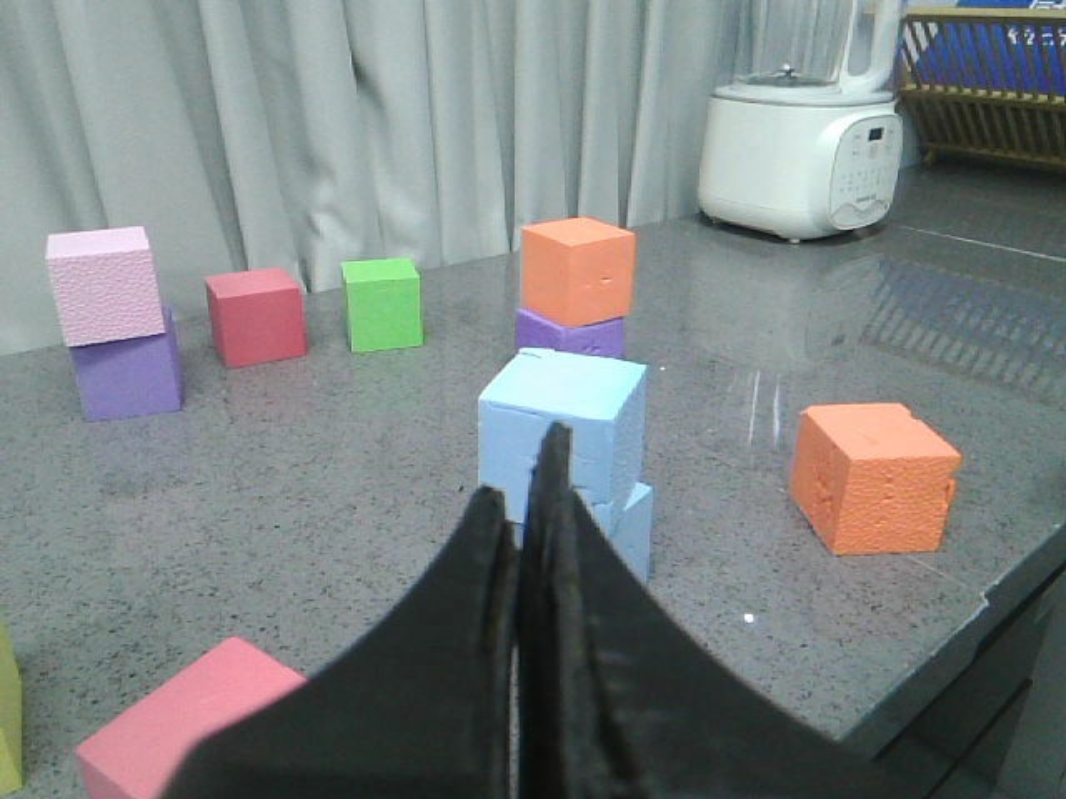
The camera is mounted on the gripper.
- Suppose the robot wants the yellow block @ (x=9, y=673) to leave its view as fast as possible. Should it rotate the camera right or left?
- right
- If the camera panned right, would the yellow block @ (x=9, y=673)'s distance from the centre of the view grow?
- yes
